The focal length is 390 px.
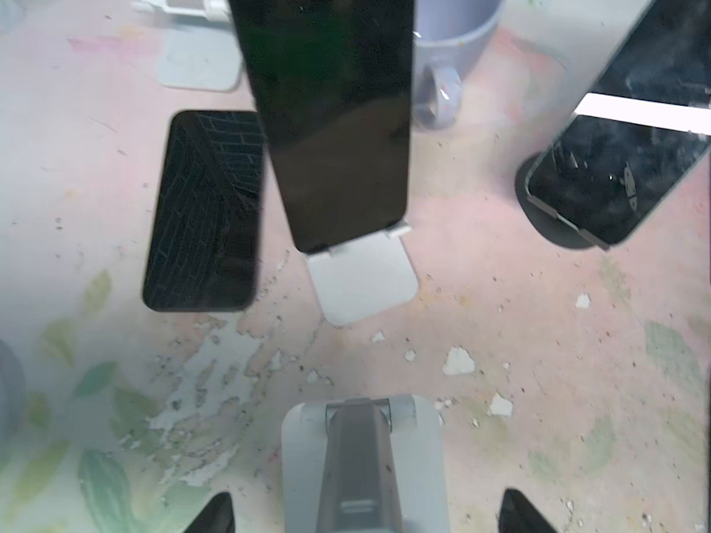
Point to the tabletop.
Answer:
(574,325)

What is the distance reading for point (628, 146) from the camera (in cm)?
22.6

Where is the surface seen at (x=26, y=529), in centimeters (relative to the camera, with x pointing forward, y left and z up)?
(21.0, 18.0, -13.5)

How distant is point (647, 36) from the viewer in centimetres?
21.1

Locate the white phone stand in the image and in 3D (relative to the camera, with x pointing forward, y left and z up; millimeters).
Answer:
(365, 284), at (259, -6, -13)

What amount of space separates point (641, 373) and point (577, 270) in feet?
0.246

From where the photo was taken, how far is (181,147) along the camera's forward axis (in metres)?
0.295

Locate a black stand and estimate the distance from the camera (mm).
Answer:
(553, 235), 287 mm

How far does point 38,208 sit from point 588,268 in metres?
0.395

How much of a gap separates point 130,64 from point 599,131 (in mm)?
355

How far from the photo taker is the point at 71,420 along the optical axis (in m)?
0.231

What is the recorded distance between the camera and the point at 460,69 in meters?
0.269

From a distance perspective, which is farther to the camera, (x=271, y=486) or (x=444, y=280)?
(x=444, y=280)

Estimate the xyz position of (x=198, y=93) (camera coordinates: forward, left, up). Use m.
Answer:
(0.324, 0.128, 0.130)

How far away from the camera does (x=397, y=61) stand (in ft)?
0.561

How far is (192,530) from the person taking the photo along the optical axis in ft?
0.259

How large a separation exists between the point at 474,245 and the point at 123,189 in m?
0.258

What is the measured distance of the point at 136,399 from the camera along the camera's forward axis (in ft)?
0.776

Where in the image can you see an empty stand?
(424, 468)

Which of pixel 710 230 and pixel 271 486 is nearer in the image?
pixel 271 486
